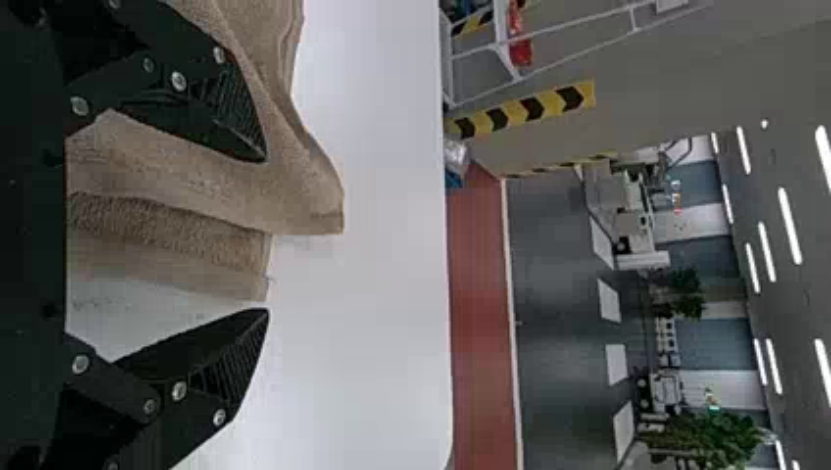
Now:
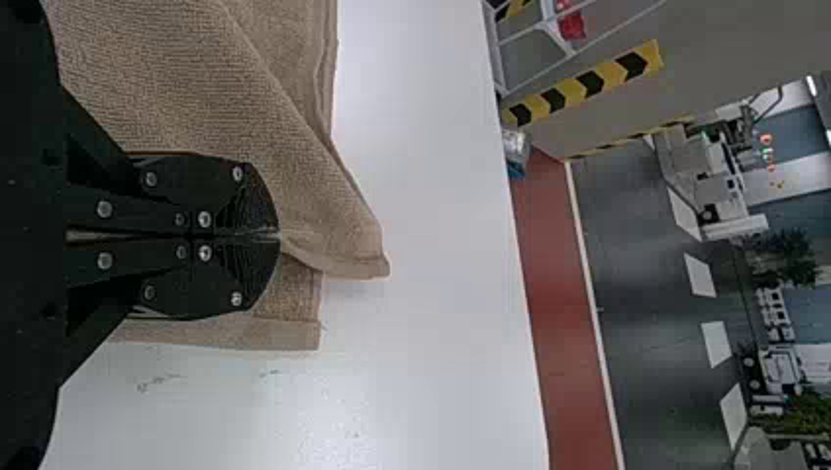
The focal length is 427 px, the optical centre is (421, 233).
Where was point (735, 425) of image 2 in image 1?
[624, 439]
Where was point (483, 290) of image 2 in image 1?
[409, 274]
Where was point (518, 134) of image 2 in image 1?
[460, 146]
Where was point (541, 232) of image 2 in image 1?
[472, 243]
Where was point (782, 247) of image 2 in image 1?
[679, 283]
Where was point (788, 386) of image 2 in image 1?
[670, 406]
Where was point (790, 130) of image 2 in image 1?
[696, 180]
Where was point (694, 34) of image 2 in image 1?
[625, 79]
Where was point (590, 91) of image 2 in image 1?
[531, 115]
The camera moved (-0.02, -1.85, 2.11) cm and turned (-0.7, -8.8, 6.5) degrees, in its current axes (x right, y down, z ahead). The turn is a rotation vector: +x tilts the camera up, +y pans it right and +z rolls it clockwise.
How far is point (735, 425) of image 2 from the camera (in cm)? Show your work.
Match in image 1: (624, 439)
Lens distortion: small
Without the rotation = (624, 439) rotated by (0.7, 8.8, -6.5) degrees = (735, 422)
Shift in y = 422 - 425 = -3 px, too small to triangulate
Estimated depth ≈ 553.5 cm
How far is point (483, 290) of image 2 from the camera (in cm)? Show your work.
Match in image 1: (409, 274)
Lens distortion: small
Without the rotation = (409, 274) rotated by (0.7, 8.8, -6.5) degrees = (479, 266)
Shift in y = 266 - 290 = -24 px
Pixels from centre = 266 - 233 = 33 px
Depth = (focal length · move down - pixels from centre · move ahead) / shift = (427 · (-1.85) - 33 · 2.11) / (-24) = (-789.95 - 69.63) / (-24) = -859.58 / (-24) = 35.8 cm
